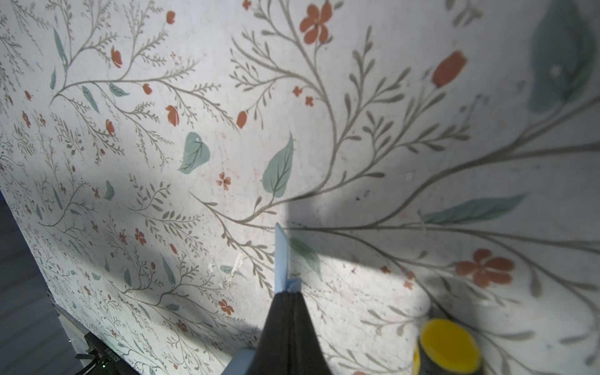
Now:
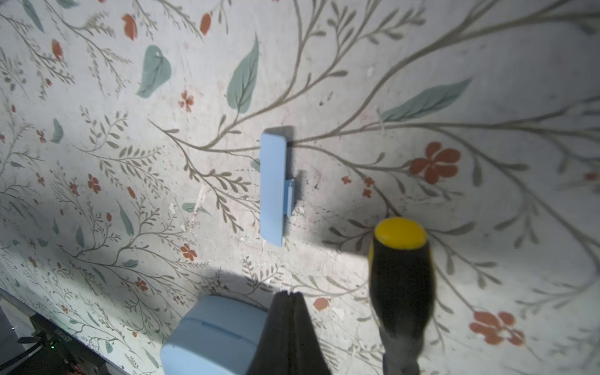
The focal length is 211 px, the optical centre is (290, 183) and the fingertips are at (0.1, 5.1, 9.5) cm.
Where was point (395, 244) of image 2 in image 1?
[445, 364]
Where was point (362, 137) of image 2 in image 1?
[402, 234]
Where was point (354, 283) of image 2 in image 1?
[395, 365]
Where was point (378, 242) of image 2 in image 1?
[425, 354]
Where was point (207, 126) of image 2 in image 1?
[243, 204]
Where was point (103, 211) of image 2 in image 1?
[148, 260]
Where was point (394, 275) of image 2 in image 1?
out of view
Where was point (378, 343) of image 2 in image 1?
out of view
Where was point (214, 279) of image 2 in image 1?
[250, 335]
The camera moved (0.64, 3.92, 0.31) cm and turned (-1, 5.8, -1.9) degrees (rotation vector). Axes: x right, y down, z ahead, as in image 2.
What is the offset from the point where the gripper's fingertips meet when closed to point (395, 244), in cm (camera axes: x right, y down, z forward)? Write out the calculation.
In image 1: (445, 364)
Lens distortion: small
Without the rotation = (445, 364) rotated by (1, -5.8, 1.9) degrees = (407, 351)
Parallax in y = 351 - 244 = 107 px
Pixels from centre = 351 - 183 = 168 px
Depth = (focal length * move down - pixels from centre * move ahead) / parallax = (211 * 3.92 - 168 * 0.31) / 107 = (827.12 - 52.08) / 107 = 775.04 / 107 = 7.2 cm
Right of the camera = (x - centre x) * depth / focal length = (395 - 290) * 7.2 / 211 = 3.6 cm
Down from the camera = (y - centre y) * depth / focal length = (244 - 183) * 7.2 / 211 = 2.1 cm
Offset = (right, down, depth) - fingertips = (3.6, 2.1, 7.2) - (0.1, 5.1, 9.5) = (3.5, -3.0, -2.3) cm
Would closing now pinch that exact spot? no
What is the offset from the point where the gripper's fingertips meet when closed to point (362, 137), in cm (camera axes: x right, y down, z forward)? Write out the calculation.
In image 1: (402, 234)
Lens distortion: small
Without the rotation = (402, 234) rotated by (1, -5.8, 1.9) degrees = (374, 231)
Parallax in y = 231 - 137 = 94 px
Pixels from centre = 231 - 183 = 48 px
Depth = (focal length * move down - pixels from centre * move ahead) / parallax = (211 * 3.92 - 48 * 0.31) / 94 = (827.12 - 14.88) / 94 = 812.24 / 94 = 8.6 cm
Right of the camera = (x - centre x) * depth / focal length = (362 - 290) * 8.6 / 211 = 2.9 cm
Down from the camera = (y - centre y) * depth / focal length = (137 - 183) * 8.6 / 211 = -1.9 cm
Offset = (right, down, depth) - fingertips = (2.9, -1.9, 8.6) - (0.1, 5.1, 9.5) = (2.8, -7.0, -0.9) cm
Would closing now pinch that exact spot? no
